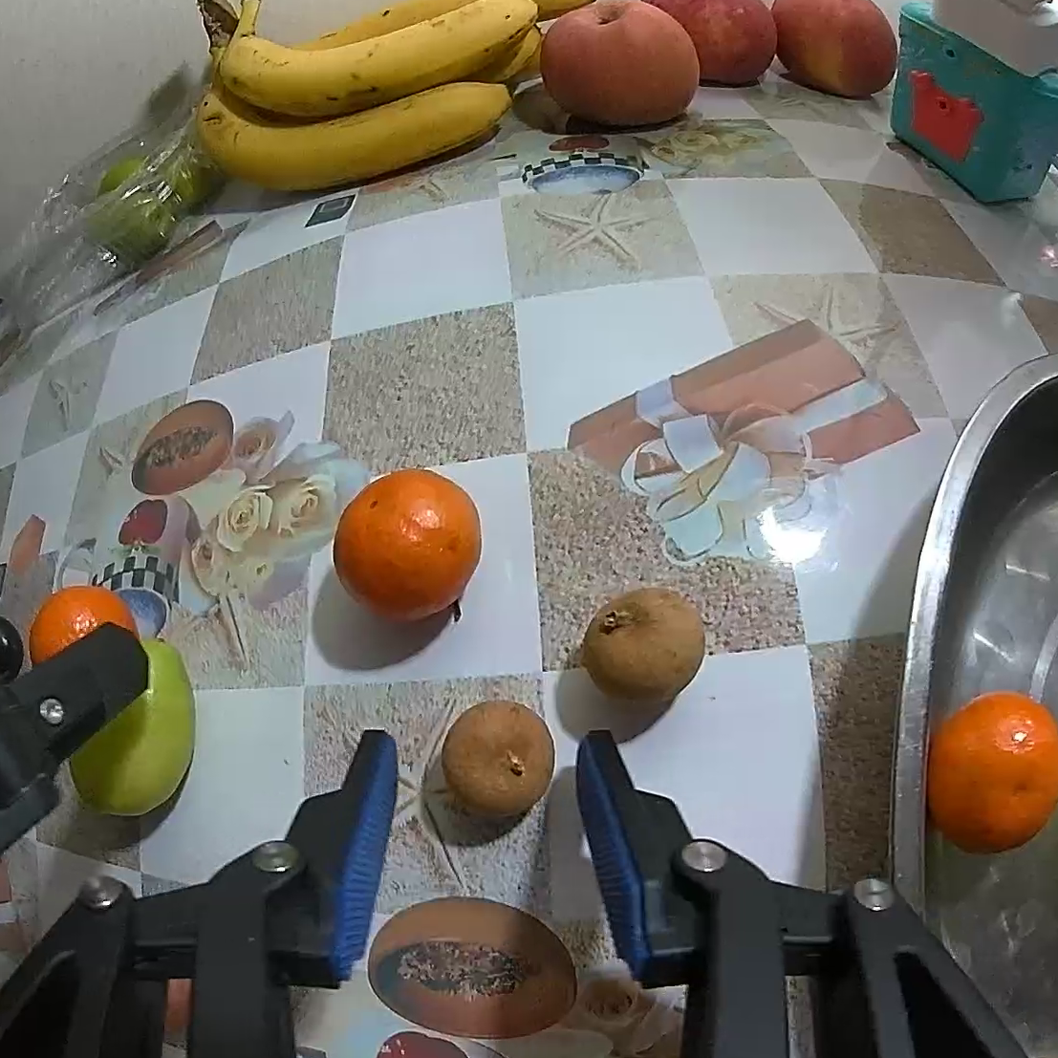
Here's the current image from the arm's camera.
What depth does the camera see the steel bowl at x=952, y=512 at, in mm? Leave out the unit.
96

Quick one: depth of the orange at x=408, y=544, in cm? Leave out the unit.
12.8

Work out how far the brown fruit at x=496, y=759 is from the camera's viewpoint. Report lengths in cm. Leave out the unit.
11.8

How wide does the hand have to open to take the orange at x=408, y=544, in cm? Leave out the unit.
3.4

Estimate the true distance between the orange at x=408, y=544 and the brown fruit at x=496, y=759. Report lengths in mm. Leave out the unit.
50

